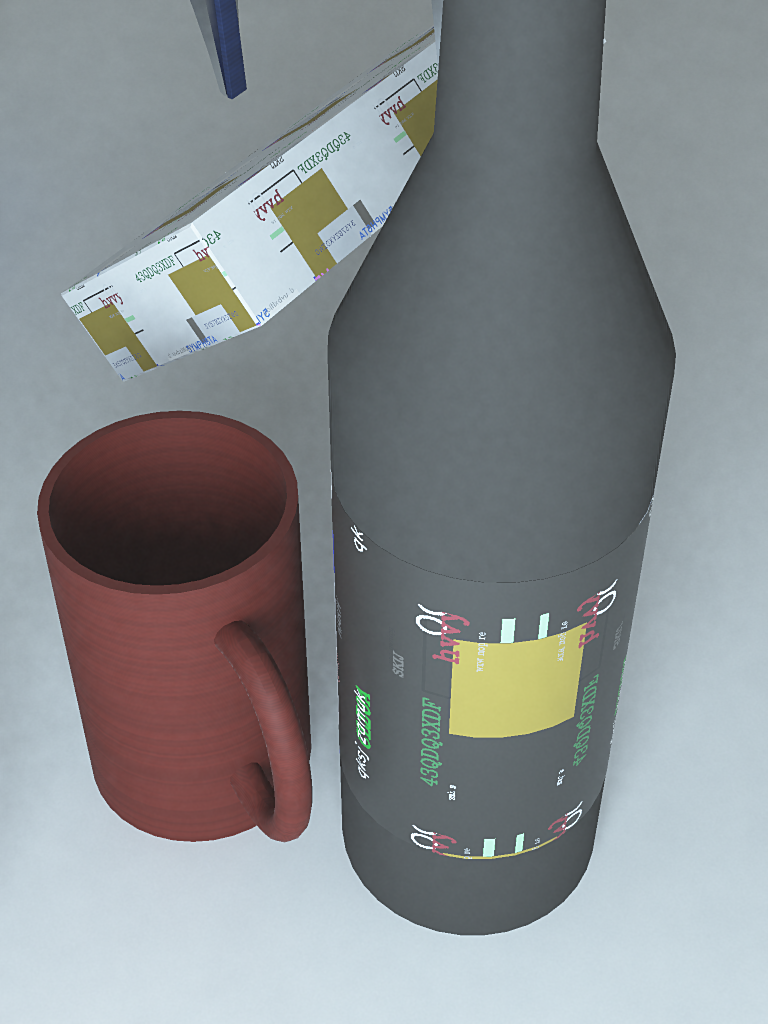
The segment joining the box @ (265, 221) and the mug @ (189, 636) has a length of 13.6cm.
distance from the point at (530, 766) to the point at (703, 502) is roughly 20.6cm
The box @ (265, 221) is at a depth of 47.6cm.
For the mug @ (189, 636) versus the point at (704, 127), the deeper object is the point at (704, 127).
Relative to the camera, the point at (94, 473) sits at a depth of 44.5cm.
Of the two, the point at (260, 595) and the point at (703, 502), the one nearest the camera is the point at (260, 595).
